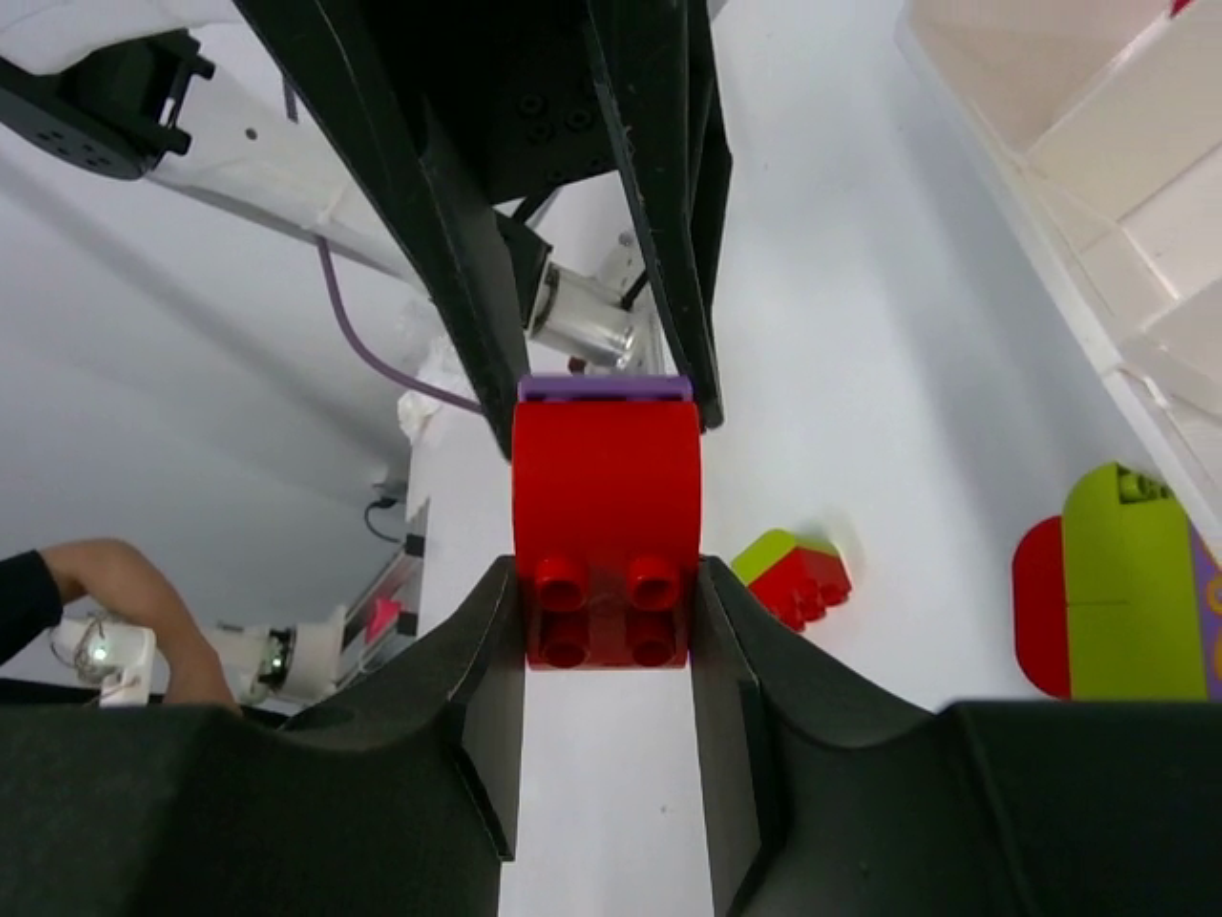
the red brick - width:
30 mm.
the red brick at (608,497) / the tray at (1003,153) distance:
219 mm.
the tray vs the red brick nearer:
The red brick.
